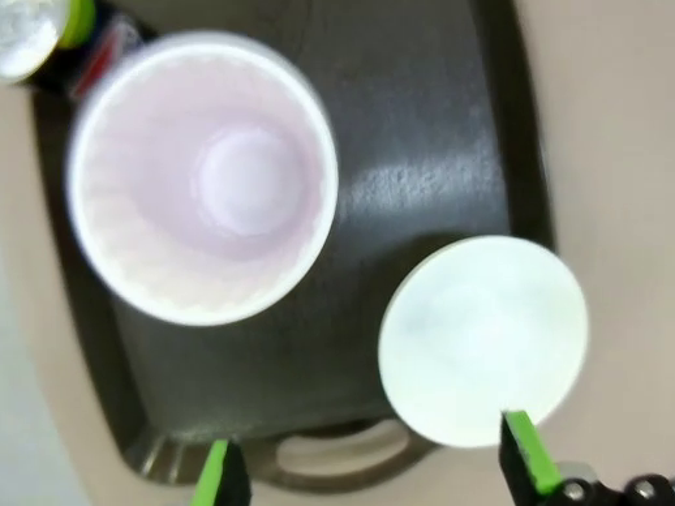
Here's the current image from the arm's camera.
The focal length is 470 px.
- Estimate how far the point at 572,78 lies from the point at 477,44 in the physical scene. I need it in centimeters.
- about 6.7 cm
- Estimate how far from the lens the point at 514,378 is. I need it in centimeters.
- about 24.4 cm
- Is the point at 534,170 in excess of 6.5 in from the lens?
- yes
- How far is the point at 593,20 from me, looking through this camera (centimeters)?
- about 24.8 cm
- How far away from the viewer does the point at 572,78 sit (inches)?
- about 10.1 in
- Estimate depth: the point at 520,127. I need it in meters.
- about 0.246 m
